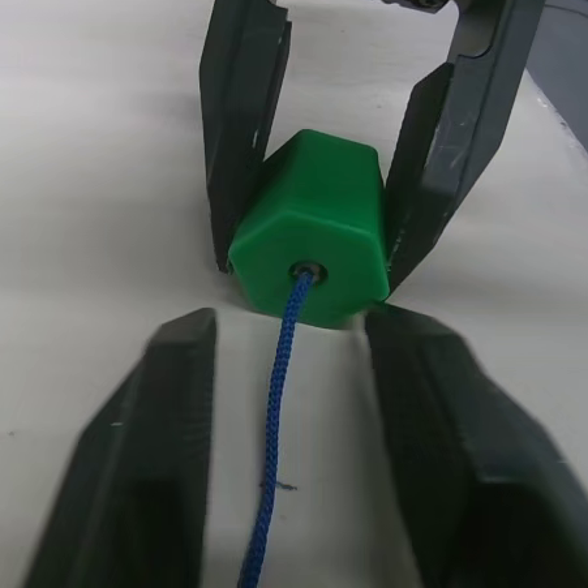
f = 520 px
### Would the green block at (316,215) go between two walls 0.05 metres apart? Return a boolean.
True

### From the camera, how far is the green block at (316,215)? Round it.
0.09 metres

